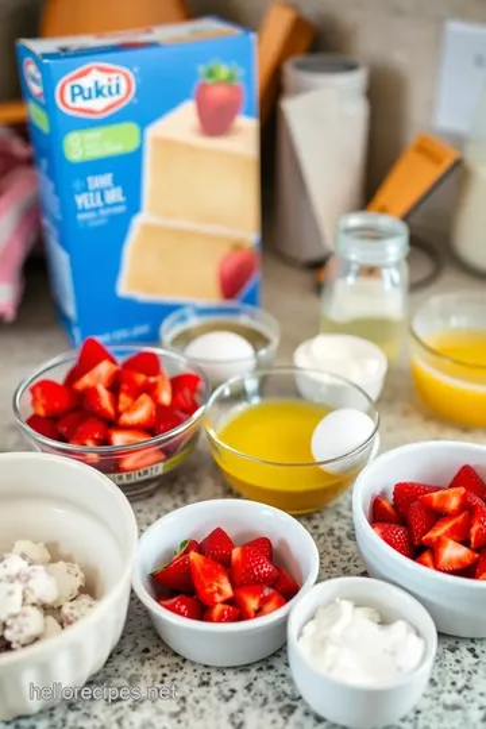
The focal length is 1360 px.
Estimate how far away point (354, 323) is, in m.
0.851
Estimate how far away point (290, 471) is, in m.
0.714
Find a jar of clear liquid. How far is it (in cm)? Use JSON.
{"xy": [369, 280], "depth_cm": 85.1}
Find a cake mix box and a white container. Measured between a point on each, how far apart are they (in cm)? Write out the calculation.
Cake mix box: at (145, 172), depth ≈ 81.5 cm
White container: at (320, 153), depth ≈ 92.8 cm
Offset across the image ≈ 11.5 cm
Depth offset = 92.8 − 81.5 = 11.3 cm
Straight-line distance = √(offset across the image² + depth offset²) = √(11.5² + 11.3²) = 16.1 cm
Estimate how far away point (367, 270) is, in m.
0.850
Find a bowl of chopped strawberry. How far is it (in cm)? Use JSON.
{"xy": [115, 411], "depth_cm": 73.6}
